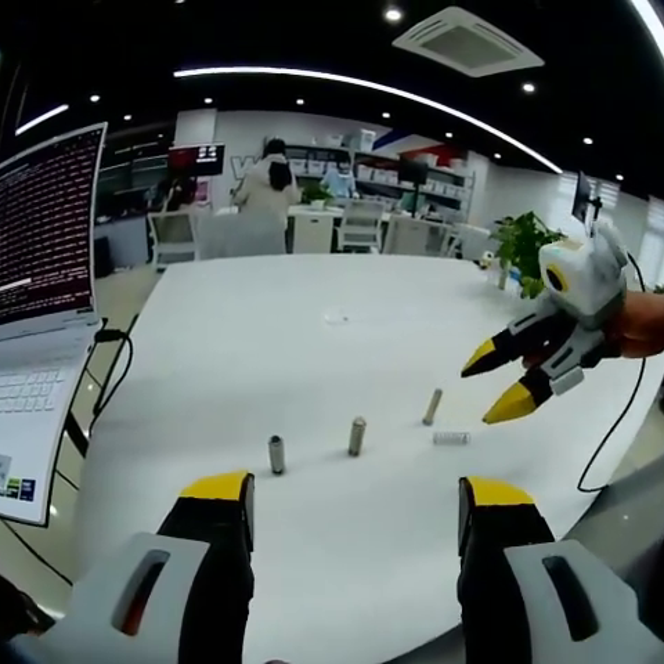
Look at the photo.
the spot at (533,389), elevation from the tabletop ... 0.16 m
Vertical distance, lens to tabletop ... 0.29 m
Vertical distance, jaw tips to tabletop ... 0.18 m
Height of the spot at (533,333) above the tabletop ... 0.19 m
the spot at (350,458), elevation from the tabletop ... 0.00 m
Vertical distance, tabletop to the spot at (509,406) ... 0.14 m
